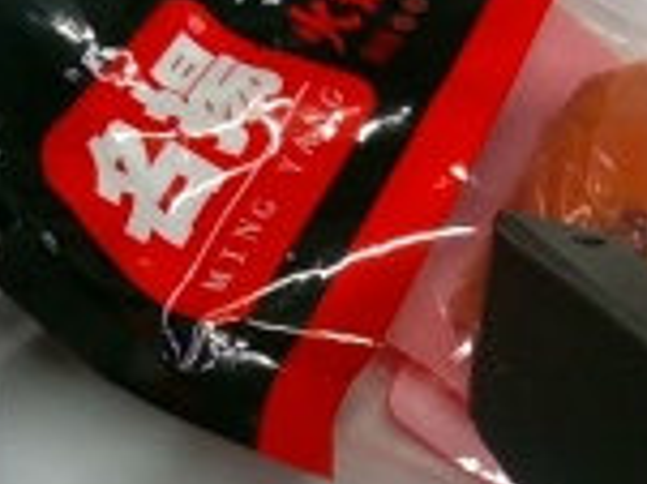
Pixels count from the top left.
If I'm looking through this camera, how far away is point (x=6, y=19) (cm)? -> 10.2 cm
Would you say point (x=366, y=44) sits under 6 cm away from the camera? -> no
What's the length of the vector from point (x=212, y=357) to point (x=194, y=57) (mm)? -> 35 mm
